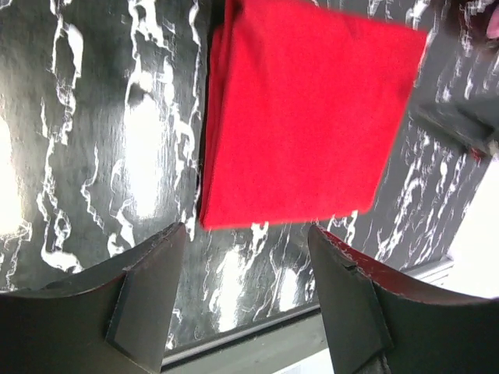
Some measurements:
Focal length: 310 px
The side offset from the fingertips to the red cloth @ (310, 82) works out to 5.9 cm to the right.
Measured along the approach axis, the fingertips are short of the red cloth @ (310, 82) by 19.1 cm.
